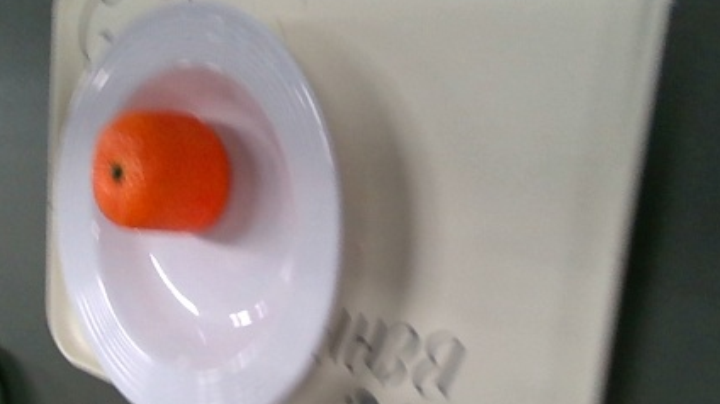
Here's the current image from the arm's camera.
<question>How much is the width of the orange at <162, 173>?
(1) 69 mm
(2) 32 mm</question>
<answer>1</answer>
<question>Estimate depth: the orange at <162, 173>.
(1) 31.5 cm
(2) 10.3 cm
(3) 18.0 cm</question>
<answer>1</answer>
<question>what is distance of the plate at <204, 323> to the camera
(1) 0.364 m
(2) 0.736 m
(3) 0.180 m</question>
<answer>1</answer>
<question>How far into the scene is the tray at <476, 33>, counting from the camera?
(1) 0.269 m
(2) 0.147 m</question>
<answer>1</answer>
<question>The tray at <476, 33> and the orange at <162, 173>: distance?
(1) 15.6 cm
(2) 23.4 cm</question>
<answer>1</answer>
